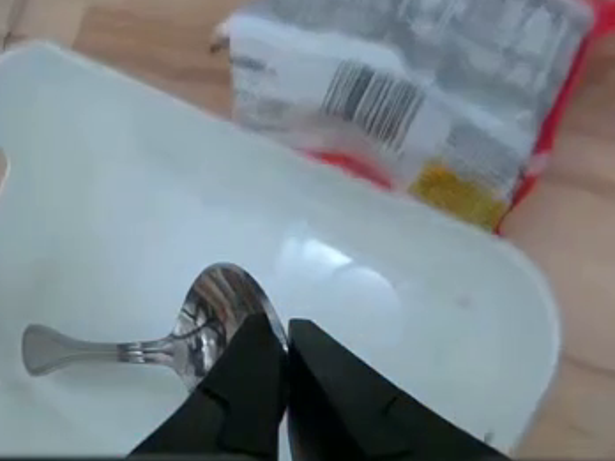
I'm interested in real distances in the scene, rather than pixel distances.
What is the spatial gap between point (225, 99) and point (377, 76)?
3.48 inches

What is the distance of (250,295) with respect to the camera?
0.413 ft

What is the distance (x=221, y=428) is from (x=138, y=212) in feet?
0.66

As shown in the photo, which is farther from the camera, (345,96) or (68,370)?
(68,370)

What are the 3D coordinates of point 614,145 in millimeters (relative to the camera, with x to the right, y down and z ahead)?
(107, -30, 219)

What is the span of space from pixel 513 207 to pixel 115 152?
0.16 meters

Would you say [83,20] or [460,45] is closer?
[460,45]

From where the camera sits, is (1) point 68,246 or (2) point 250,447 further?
(1) point 68,246

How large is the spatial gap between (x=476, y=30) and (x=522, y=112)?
31 millimetres

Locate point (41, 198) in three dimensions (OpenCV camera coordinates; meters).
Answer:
(-0.110, -0.013, 0.226)

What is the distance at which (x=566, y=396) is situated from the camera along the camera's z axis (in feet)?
0.68

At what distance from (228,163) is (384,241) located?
0.220ft

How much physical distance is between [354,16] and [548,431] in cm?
15.5

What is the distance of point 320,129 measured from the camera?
198mm

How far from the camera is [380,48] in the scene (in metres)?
0.19

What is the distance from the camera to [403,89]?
189 mm

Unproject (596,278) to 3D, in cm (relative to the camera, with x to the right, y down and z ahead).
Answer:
(9.8, 1.7, 21.2)

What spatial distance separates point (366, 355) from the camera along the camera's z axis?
0.22 m

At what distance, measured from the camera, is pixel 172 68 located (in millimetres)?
265

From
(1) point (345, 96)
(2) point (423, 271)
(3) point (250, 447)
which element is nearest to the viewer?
(3) point (250, 447)

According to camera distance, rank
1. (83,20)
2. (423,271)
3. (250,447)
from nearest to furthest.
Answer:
(250,447)
(423,271)
(83,20)

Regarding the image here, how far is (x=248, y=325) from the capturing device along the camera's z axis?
9.7 centimetres

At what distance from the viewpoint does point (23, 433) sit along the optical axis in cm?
21.2
